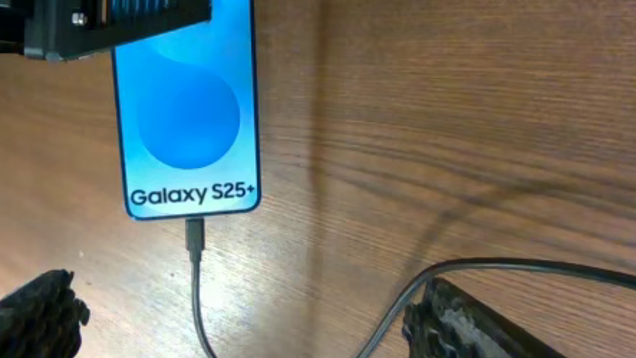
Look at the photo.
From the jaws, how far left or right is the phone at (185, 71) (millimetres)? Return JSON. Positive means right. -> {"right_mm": -34}
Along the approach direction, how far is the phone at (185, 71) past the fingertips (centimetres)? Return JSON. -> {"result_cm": 16.2}
